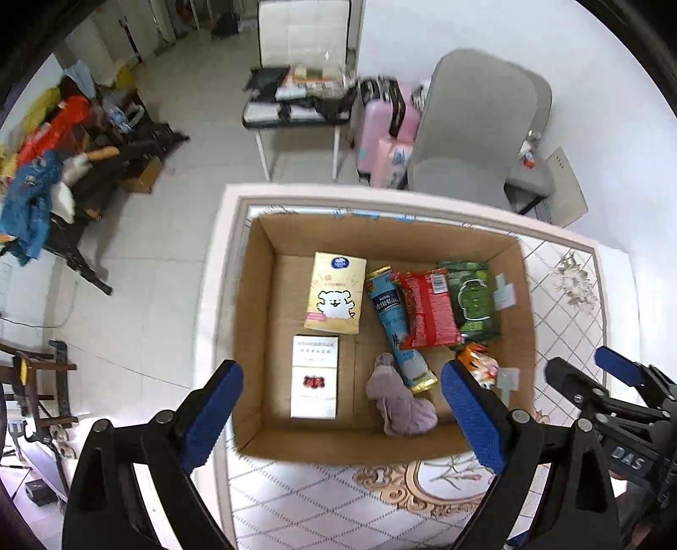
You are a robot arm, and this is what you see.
Q1. From this photo, how wide is the white bear?
Options: 6.7 centimeters | 2.9 centimeters | 4.4 centimeters
A1. 4.4 centimeters

Q2. Please tell me whether the table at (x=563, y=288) or the blue tube pack is farther from the camera.
Options: the table | the blue tube pack
A2. the table

Q3. Between the white box at (x=315, y=377) and the purple soft cloth at (x=400, y=400), what's the distance?
Options: 10.9 centimeters | 2.9 centimeters | 5.6 centimeters
A3. 10.9 centimeters

Q4. From the blue tube pack at (x=398, y=326), how far is the green packet at (x=474, y=301)?
Options: 2.0 centimeters | 11.0 centimeters | 3.5 centimeters | 6.2 centimeters
A4. 11.0 centimeters

Q5. Which of these two is further from the camera: the pink suitcase, the white bear?
Options: the white bear | the pink suitcase
A5. the pink suitcase

